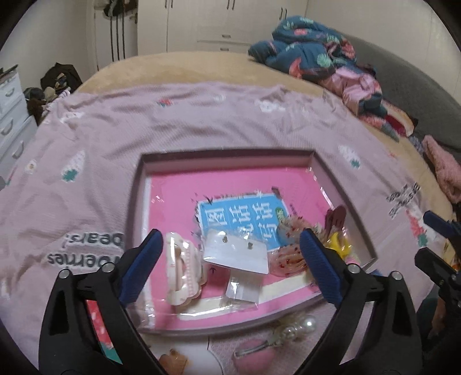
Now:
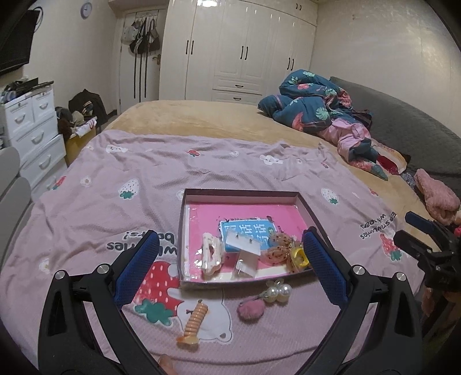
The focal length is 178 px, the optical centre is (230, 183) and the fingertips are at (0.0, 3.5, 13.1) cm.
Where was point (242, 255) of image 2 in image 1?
[236, 273]
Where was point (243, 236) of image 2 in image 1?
[236, 234]
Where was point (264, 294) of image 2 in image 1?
[274, 340]
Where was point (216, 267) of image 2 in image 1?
[192, 297]
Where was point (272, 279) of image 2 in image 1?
[286, 312]
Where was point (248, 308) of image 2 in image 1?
[249, 366]
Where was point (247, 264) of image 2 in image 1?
[245, 284]
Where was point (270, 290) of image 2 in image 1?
[284, 332]
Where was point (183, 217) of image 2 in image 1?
[139, 200]
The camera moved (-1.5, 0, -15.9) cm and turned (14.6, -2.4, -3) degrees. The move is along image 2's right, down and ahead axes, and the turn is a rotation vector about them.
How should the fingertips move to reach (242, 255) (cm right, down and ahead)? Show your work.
In image 1: (236, 273)
Lens distortion: small
Corrected for the turn = (236, 273) rotated by (-14.6, 2.4, 3) degrees = (238, 341)
Disparity in y = 341 - 255 = 86 px
Pixels from centre = 341 - 183 = 158 px
Depth = (focal length × move down - pixels from centre × move ahead) / disparity = (178 × 0 - 158 × (-15.9)) / 86 = (0 - (-2512.2)) / 86 = 2512.2 / 86 = 29.2 cm
Right of the camera ≈ 2.2 cm
Down from the camera ≈ 12.4 cm
From the fingertips = (right, down, depth) - fingertips = (2.2, 12.4, 29.2) - (0.0, 3.5, 13.1) = (2.2, 8.9, 16.1) cm
Between the fingers? no
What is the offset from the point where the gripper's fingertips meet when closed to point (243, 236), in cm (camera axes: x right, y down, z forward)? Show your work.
In image 1: (236, 234)
Lens distortion: small
Corrected for the turn = (236, 234) rotated by (-14.6, 2.4, 3) degrees = (240, 289)
Disparity in y = 289 - 236 = 53 px
Pixels from centre = 289 - 183 = 106 px
Depth = (focal length × move down - pixels from centre × move ahead) / disparity = (178 × 0 - 106 × (-15.9)) / 53 = (0 - (-1685.4)) / 53 = 1685.4 / 53 = 31.8 cm
Right of the camera ≈ 2.4 cm
Down from the camera ≈ 9.7 cm
From the fingertips = (right, down, depth) - fingertips = (2.4, 9.7, 31.8) - (0.0, 3.5, 13.1) = (2.4, 6.2, 18.7) cm
Between the fingers? no
